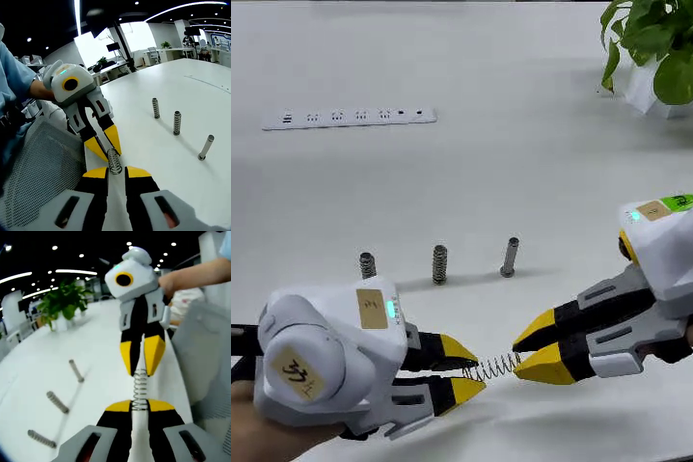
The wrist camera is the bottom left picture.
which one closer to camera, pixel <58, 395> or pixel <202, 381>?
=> pixel <202, 381>
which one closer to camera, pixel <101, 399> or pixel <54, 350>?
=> pixel <101, 399>
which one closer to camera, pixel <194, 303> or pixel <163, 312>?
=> pixel <163, 312>
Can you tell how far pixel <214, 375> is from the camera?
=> 12.9 cm
